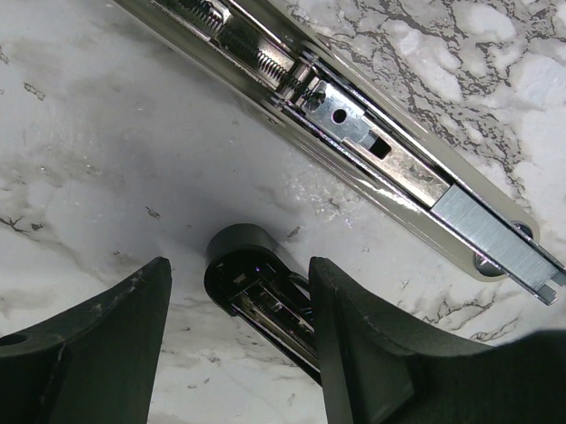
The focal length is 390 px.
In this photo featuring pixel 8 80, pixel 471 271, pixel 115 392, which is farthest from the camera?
pixel 471 271

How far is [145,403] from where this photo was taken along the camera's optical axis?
0.110m

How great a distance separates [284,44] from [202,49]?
0.072 ft

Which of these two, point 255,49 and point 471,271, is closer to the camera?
point 255,49

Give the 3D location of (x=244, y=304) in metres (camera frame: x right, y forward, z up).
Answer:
(-0.013, 0.133, -0.032)

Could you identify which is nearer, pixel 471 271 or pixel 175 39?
pixel 175 39

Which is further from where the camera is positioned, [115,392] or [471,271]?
[471,271]

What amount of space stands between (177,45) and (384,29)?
0.233ft

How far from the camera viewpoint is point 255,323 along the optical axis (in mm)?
134

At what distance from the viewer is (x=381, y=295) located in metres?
0.187

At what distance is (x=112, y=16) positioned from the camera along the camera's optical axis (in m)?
0.112

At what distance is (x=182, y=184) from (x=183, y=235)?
0.021 meters

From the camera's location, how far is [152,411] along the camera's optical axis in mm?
191

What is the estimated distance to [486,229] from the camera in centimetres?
14.4

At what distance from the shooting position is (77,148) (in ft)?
0.414

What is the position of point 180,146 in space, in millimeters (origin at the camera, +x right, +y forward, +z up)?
(-36, 134, 22)

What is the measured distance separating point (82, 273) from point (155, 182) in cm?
4.8

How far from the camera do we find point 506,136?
162 mm

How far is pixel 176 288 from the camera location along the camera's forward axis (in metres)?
0.160

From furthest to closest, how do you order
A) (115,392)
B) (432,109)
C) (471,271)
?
(471,271), (432,109), (115,392)

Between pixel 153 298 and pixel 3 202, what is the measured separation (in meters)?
0.064

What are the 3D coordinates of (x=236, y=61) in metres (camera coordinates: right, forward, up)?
(-0.012, 0.104, 0.040)

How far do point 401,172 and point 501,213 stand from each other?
4.1 centimetres
